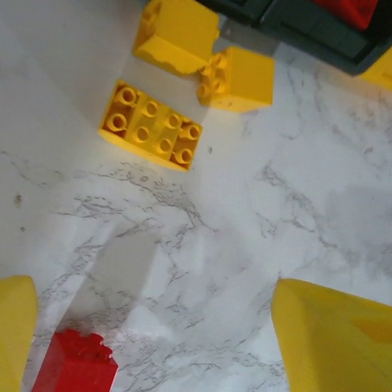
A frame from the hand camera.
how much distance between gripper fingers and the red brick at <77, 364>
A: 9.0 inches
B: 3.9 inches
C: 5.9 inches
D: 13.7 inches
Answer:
B: 3.9 inches
